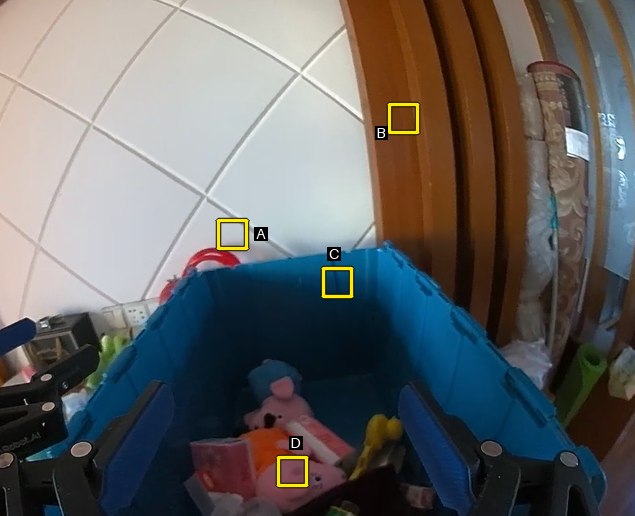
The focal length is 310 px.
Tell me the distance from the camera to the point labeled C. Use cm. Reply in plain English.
Along the camera's viewing axis, the point labeled C is 61.7 cm out.

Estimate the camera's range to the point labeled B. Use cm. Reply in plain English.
The distance from the camera to the point labeled B comes out to 68.8 cm.

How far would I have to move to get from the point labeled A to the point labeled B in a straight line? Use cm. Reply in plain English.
Measured point to point, the point labeled A and the point labeled B are 53.6 cm apart.

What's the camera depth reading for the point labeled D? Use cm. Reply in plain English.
The estimated depth of the point labeled D from the camera is 32.2 cm.

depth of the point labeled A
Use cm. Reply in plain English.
The photo places the point labeled A at a depth of 80.5 cm.

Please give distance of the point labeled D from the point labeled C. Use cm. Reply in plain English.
From the point labeled D to the point labeled C it is 37.4 cm.

